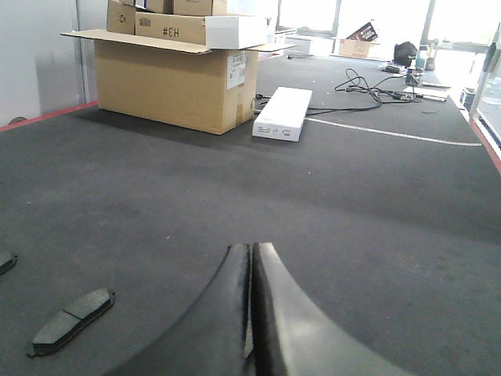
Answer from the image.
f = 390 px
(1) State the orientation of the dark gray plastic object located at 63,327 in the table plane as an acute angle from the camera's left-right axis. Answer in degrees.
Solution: 63 deg
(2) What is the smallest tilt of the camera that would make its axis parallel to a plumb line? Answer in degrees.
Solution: 64 deg
